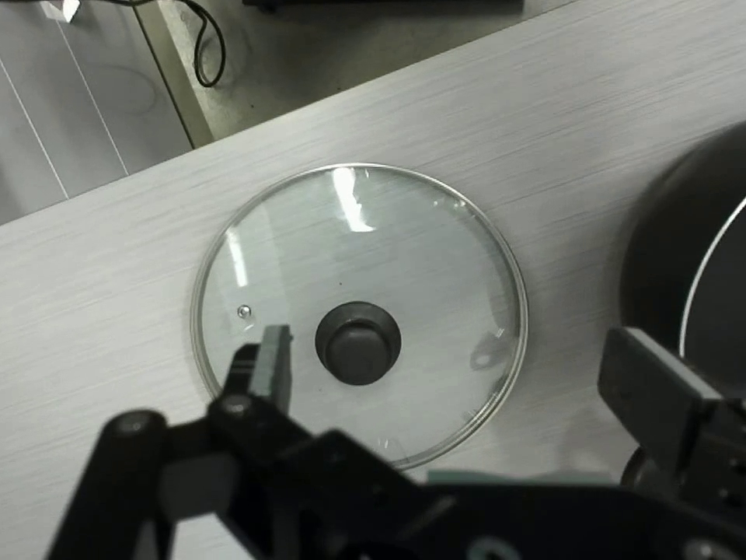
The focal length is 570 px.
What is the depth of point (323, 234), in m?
0.420
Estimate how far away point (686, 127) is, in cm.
38.8
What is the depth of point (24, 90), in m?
0.733
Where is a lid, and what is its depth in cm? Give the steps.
Position in the image: (374, 248)
Edges: (212, 244), (521, 363)
Size in pixels = sqrt((521 - 212)^2 + (363 - 244)^2) = 331 px
True size: about 25.3 cm
Distance = focal length * true size / size in pixels = 570 * 25.3 / 331 = 43.6 cm
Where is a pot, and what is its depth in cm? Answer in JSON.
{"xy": [670, 248], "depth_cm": 32.3}
